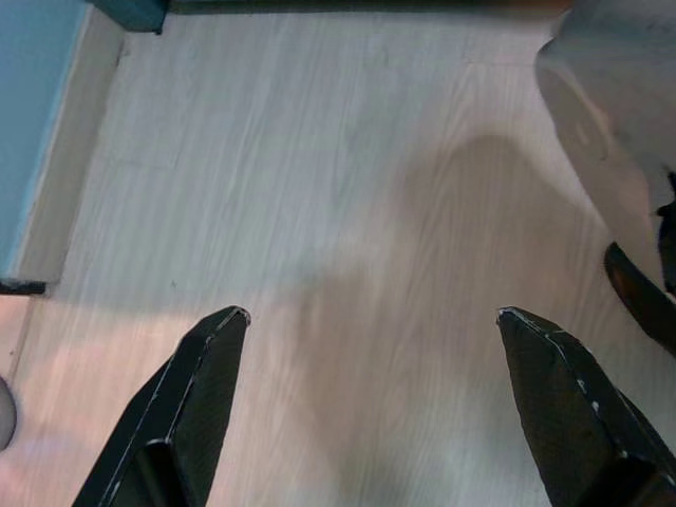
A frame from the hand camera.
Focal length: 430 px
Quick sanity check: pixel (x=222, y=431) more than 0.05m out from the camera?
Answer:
yep
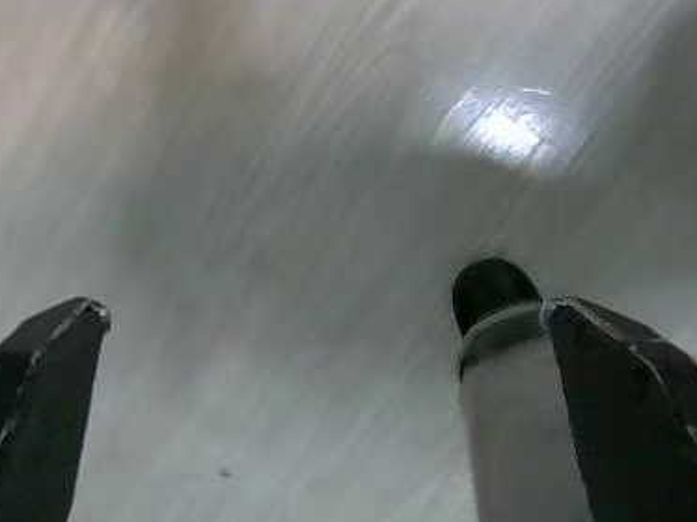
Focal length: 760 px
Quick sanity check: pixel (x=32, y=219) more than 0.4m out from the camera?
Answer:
yep
